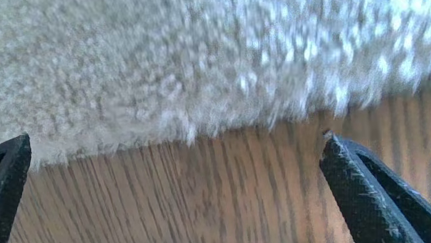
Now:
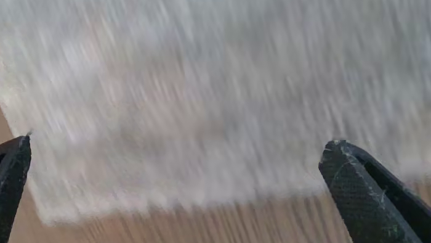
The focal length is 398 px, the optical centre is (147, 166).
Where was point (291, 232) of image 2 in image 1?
[39, 207]
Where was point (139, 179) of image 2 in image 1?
out of view
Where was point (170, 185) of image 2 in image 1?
out of view
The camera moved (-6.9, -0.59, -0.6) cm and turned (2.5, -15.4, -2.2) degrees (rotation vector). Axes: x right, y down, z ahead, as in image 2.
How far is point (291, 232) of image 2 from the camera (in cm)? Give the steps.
Match in image 1: (39, 207)
Lens distortion: small
Without the rotation = (39, 207) rotated by (-2.5, 15.4, 2.2) degrees = (146, 221)
Disparity in x = 146 − 291 = -145 px
Pixels from centre = 146 − 147 = -1 px
Depth = (focal length × move right − pixels from centre × move ahead) / disparity = (398 × (-6.9) − (-1) × (-0.6)) / (-145) = (-2746.2 − 0.6) / (-145) = -2746.8 / (-145) = 18.9 cm
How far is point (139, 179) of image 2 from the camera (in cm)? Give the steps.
Match in image 1: out of view, so can't triangulate
Estimated depth ≈ 23.3 cm
